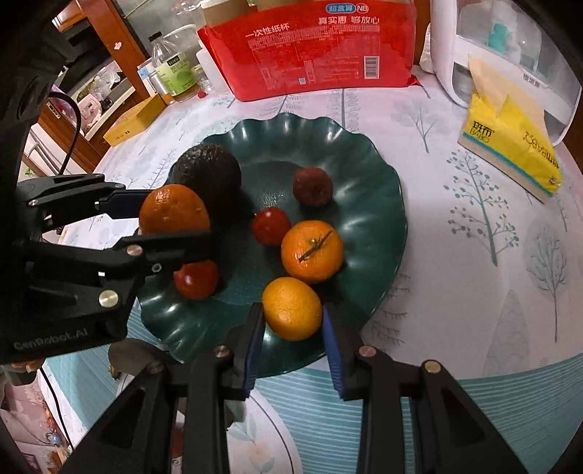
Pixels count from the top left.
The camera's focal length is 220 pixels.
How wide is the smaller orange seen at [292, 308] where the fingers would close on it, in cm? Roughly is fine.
3 centimeters
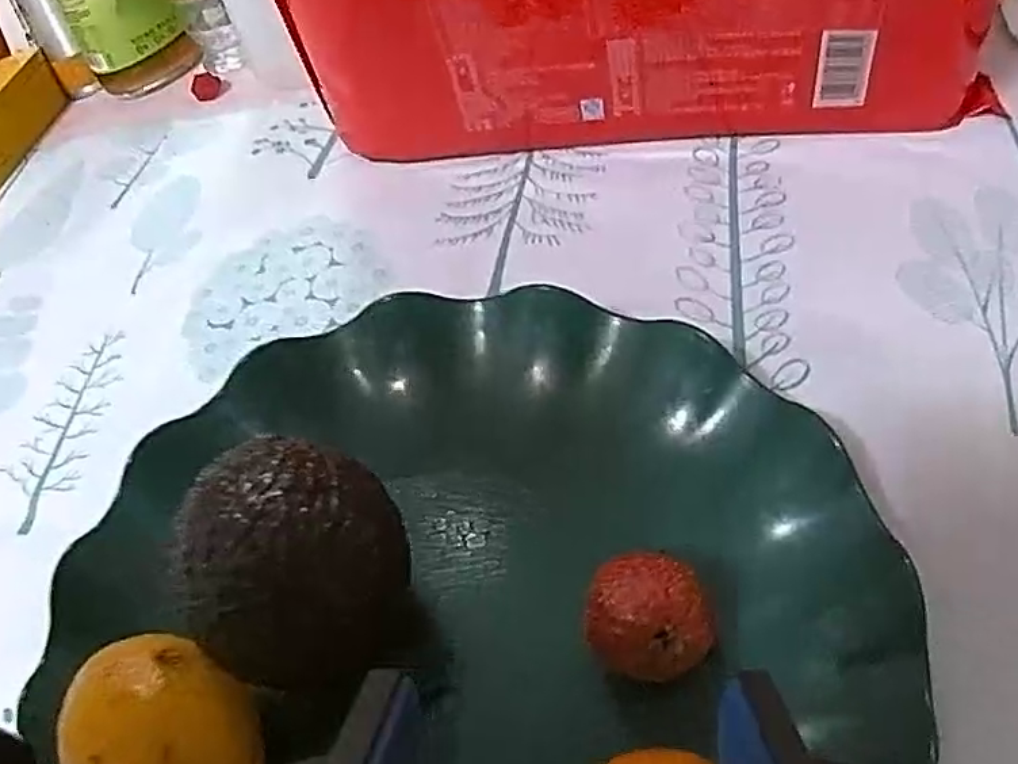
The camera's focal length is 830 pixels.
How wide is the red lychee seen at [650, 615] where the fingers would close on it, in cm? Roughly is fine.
3 centimeters
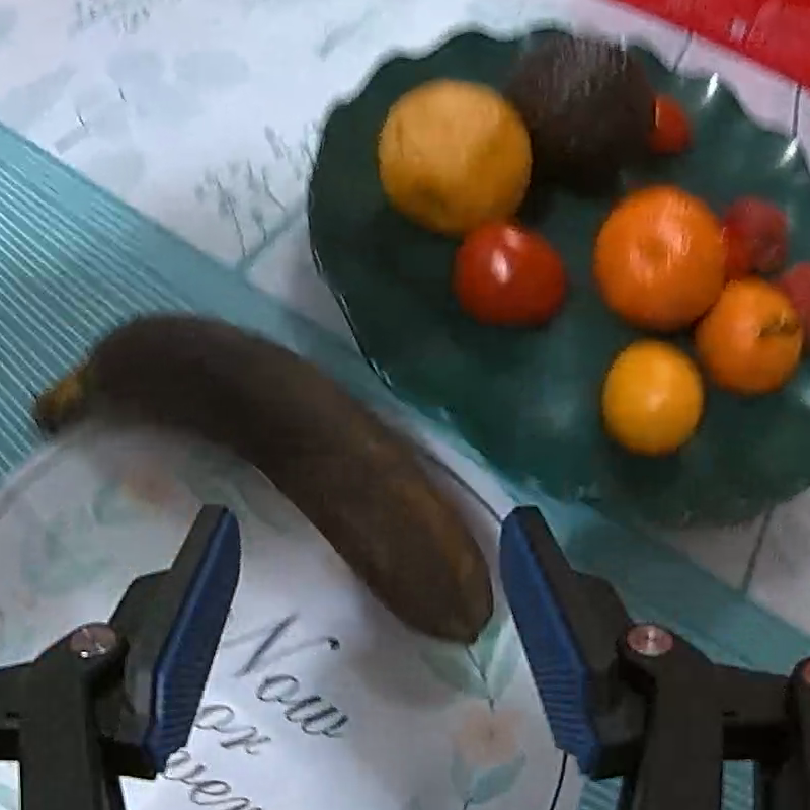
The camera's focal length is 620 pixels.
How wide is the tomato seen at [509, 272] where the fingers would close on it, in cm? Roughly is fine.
4 centimeters
